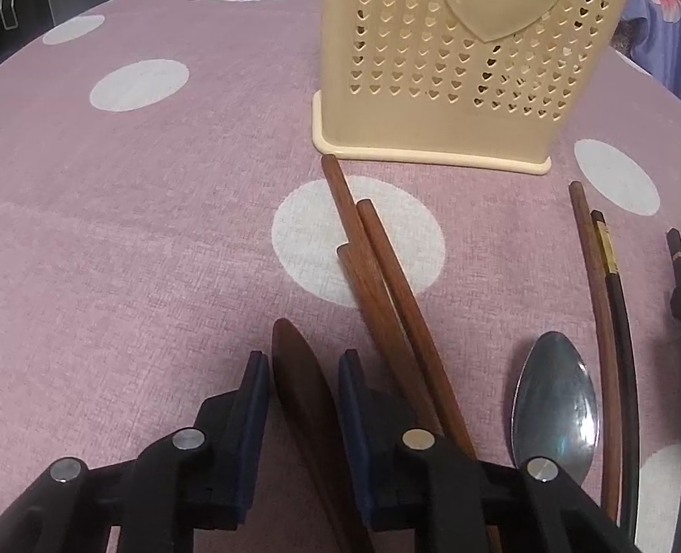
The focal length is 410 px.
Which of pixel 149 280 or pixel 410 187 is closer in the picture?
pixel 149 280

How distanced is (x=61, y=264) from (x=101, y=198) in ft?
0.129

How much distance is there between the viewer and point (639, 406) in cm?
13.0

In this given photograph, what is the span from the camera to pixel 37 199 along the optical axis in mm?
162

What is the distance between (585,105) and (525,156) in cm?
13.9

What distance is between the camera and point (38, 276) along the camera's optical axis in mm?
138

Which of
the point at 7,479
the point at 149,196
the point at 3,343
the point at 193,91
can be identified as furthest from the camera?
the point at 193,91

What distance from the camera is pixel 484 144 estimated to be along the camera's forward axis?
188 mm

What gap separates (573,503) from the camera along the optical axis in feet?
0.185

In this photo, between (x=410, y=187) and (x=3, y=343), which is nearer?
(x=3, y=343)

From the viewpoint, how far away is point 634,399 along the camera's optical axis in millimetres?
128

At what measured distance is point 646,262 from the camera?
17.4cm

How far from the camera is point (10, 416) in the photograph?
0.105 meters

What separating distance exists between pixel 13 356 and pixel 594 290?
243mm

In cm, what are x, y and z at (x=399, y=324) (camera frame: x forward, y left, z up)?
(14.0, -2.1, -1.6)

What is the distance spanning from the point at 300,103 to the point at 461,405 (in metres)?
0.177

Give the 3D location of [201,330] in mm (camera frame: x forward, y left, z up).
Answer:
(135, 48, -19)
